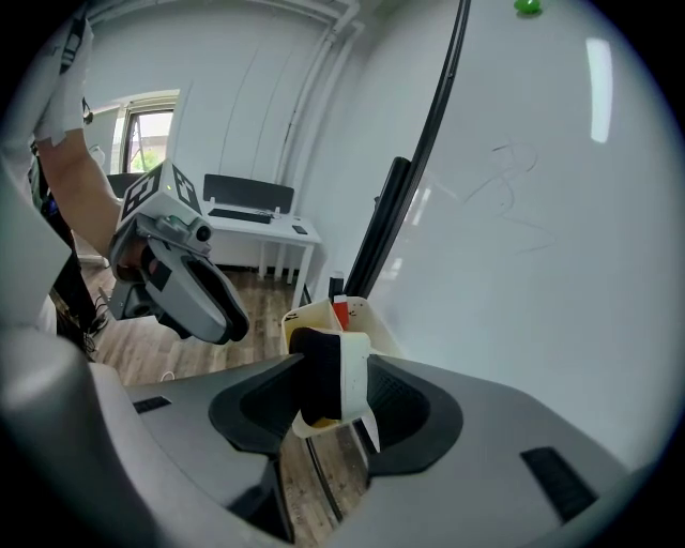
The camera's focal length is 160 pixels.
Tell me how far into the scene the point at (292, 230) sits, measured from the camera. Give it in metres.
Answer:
about 1.100 metres
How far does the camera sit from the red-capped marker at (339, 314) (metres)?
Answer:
about 0.167 metres
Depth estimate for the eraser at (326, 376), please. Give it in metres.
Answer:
about 0.088 metres
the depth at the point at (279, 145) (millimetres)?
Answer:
about 1130 millimetres
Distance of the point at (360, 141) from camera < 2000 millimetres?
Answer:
yes
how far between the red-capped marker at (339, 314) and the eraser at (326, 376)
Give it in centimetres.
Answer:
about 8.2 centimetres
